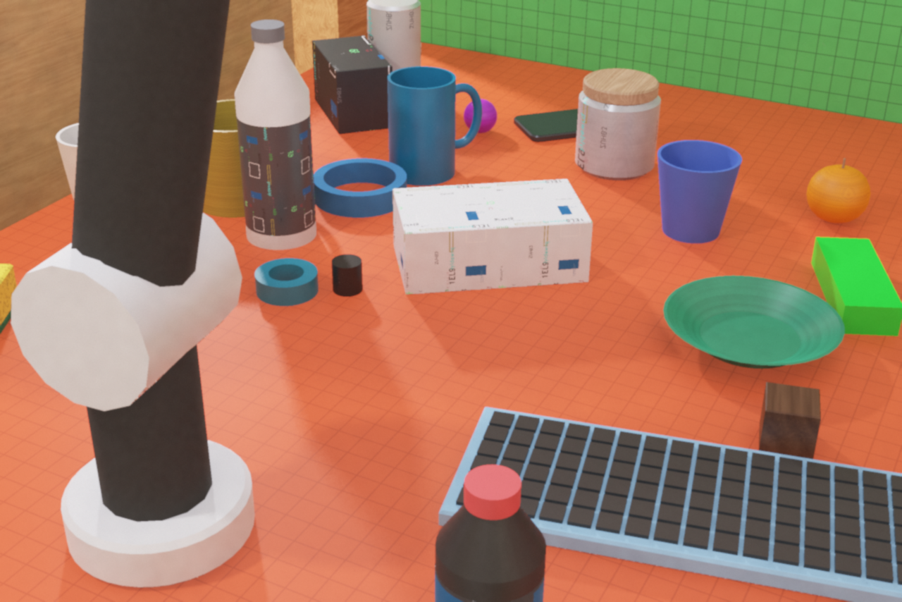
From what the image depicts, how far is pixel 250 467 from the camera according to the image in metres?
0.877

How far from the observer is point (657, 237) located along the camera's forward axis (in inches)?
47.47

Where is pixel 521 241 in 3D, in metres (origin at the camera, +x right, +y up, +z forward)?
(0.063, 0.053, 1.091)

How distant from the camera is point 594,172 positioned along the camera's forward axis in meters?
1.323

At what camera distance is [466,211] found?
110.8 cm

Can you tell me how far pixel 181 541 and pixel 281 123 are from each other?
18.66 inches

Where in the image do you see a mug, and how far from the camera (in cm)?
(427,123), 127.4 cm

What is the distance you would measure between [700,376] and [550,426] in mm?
162

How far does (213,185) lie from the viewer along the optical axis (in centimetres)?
122.2

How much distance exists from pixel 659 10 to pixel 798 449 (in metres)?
0.826

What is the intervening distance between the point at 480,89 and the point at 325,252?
0.490 metres

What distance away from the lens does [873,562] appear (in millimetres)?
770

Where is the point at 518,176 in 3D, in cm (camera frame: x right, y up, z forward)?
(7.4, 13.6, 133.2)

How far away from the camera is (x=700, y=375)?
3.241 feet

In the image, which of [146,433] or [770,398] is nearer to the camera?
[146,433]

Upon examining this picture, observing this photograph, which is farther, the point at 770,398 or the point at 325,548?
the point at 770,398

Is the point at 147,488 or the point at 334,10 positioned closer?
the point at 147,488

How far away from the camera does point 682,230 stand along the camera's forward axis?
1.188 meters
